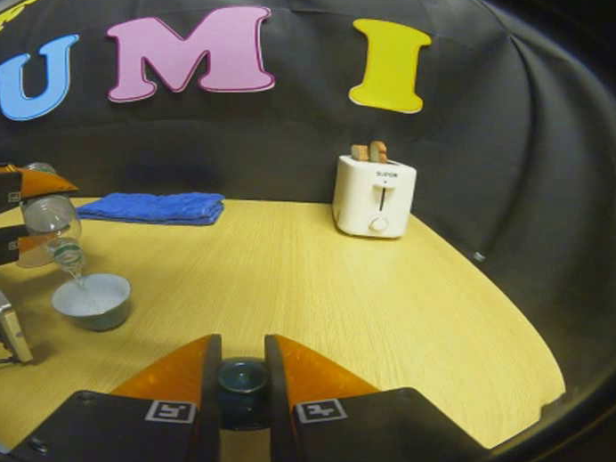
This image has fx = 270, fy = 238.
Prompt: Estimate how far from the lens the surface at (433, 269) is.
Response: 39.8 centimetres

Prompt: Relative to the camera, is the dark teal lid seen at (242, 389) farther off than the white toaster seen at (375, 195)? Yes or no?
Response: No

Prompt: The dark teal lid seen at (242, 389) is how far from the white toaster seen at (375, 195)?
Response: 39.9 centimetres

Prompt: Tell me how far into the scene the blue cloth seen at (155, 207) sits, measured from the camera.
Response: 50.0 centimetres

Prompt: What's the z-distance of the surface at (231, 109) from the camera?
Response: 48.5 centimetres

